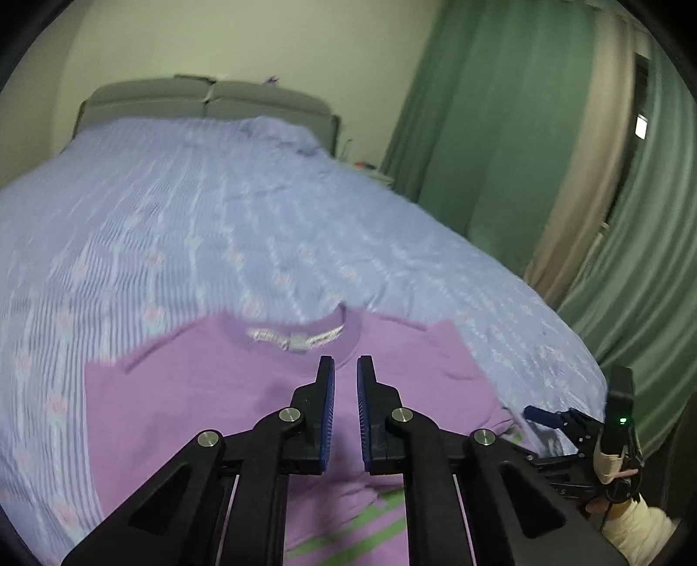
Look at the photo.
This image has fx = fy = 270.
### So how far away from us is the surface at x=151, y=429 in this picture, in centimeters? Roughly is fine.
Estimated at 13 cm.

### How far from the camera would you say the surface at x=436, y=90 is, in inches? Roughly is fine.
Its depth is about 59 in.

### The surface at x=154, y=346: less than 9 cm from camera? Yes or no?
No

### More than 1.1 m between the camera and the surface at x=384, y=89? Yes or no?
Yes

